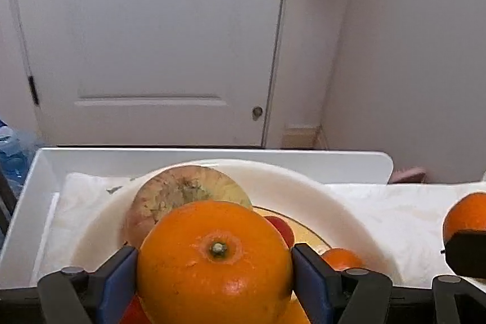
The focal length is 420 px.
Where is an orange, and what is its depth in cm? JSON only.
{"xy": [214, 265], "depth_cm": 12.7}
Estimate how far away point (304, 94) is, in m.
1.341
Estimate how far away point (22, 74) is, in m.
1.206
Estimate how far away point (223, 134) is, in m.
1.436
